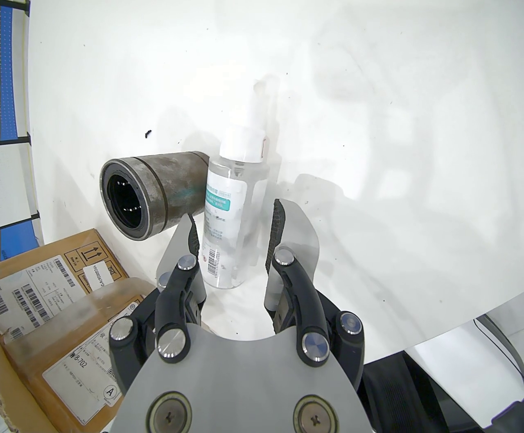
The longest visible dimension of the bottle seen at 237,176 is 13.9 centimeters.
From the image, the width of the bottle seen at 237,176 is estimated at 3.6 centimeters.
